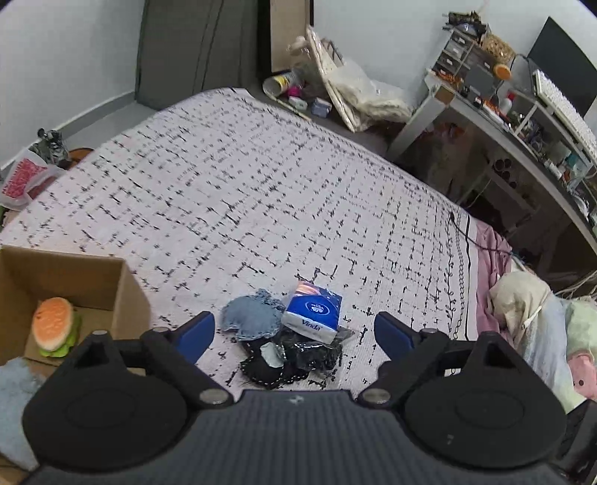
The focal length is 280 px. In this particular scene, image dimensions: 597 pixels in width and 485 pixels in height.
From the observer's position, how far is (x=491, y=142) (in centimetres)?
74.7

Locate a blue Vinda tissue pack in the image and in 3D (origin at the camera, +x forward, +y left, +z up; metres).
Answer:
(313,312), at (0.258, -0.017, -0.059)

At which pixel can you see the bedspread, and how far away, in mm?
[261, 187], 417 mm

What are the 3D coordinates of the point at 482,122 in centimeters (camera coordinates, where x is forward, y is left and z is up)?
(47.3, -42.0, 28.5)

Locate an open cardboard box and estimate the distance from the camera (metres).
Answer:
(123, 295), 0.173 metres

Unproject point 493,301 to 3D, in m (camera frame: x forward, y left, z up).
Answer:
(0.414, -0.367, -0.096)

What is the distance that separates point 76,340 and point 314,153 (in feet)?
1.635

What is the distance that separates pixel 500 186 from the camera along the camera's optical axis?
0.771 m

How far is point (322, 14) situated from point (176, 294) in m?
1.069

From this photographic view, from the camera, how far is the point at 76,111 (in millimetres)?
929

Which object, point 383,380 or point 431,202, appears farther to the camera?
point 431,202

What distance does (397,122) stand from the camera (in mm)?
694

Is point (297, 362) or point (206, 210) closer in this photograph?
point (297, 362)

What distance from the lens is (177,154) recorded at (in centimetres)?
40.7

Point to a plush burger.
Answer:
(56,328)

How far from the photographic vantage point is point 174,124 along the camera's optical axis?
1.488ft

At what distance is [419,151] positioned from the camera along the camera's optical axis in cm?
84.1

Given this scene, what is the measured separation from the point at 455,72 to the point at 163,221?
0.891 metres

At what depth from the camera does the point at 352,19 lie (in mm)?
739

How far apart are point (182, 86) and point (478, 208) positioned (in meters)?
1.475
